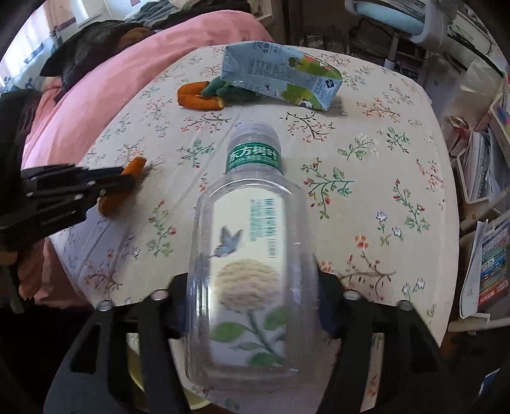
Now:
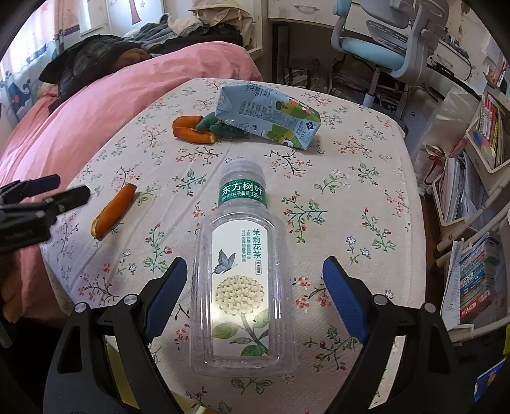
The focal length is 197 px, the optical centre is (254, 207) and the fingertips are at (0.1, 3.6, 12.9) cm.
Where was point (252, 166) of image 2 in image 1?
[265, 129]
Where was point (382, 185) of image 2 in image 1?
[413, 154]
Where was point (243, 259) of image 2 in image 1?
[253, 237]
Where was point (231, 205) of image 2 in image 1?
[239, 171]
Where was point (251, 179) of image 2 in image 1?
[263, 143]
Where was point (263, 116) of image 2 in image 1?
[275, 75]
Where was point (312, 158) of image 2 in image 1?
[334, 120]
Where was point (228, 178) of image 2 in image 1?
[237, 142]
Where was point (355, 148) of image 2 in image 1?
[381, 111]
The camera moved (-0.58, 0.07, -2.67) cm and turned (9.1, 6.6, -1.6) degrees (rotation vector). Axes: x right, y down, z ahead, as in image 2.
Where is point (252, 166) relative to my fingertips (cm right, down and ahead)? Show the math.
Same point in image 1: (265, 129)
Lens distortion: small
With the camera's turn undone = (265, 129) rotated by (-9.1, -6.6, 1.6) degrees = (244, 163)
Disparity in x = 244 − 252 = -8 px, too small to triangulate
Depth ≈ 16.3 cm
Right of the camera = (x − centre x) × depth / focal length = (252 − 254) × 16.3 / 197 = -0.2 cm
Down from the camera = (y − centre y) × depth / focal length = (166 − 207) × 16.3 / 197 = -3.4 cm
Offset = (right, down, depth) − fingertips = (-0.2, -3.4, 16.3) − (0.1, 3.6, 12.9) = (-0.3, -7.0, 3.4) cm
If I closed now, would that point be between the fingertips? no
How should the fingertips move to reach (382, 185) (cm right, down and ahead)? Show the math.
Same point in image 1: (413, 154)
Lens distortion: too large to triangulate
Depth ≈ 20.0 cm
Right of the camera ≈ 15.4 cm
Down from the camera ≈ -2.6 cm
Offset = (right, down, depth) − fingertips = (15.4, -2.6, 20.0) − (0.1, 3.6, 12.9) = (15.3, -6.2, 7.1) cm
If I closed now, would that point be between the fingertips? no
